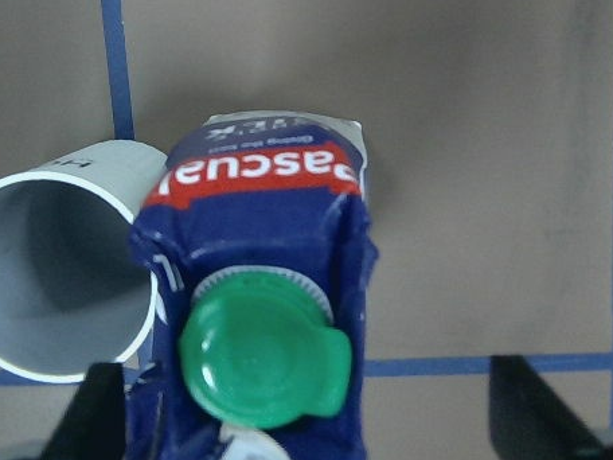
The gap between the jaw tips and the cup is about 169 mm.
